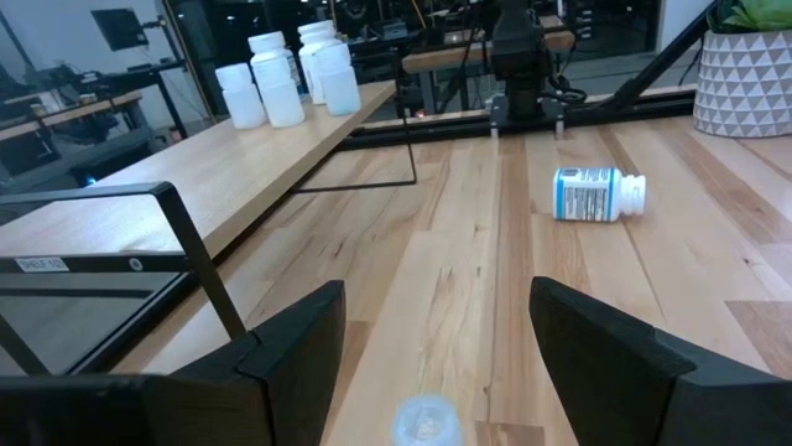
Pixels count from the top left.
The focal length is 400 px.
[request] Do you need to move left to be aligned with the bottle at x=598, y=193?
[reply] No
[request] In the approach direction, what's the distance between the fingertips and the bottle at x=598, y=193, in centimetres? Digits only.
[reply] 28.4
